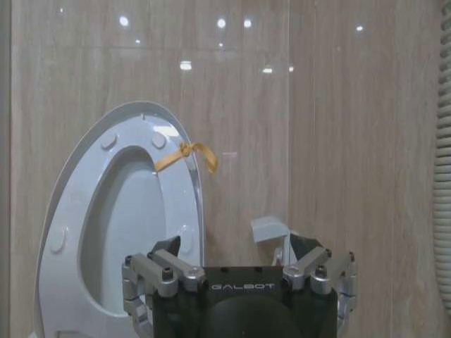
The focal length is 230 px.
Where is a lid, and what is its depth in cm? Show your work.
Position in the image: (134, 239)
Opposite edges: (46, 216), (203, 230)
Span in pixels = √((203 − 46)² + (230 − 216)²) = 158 px
True span ≈ 38.6 cm
Depth = focal length × true span ÷ span in pixels = 230 × 38.6 ÷ 158 = 56.2 cm
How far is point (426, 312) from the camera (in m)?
0.252
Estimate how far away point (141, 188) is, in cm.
60.9
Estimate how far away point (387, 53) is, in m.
0.325
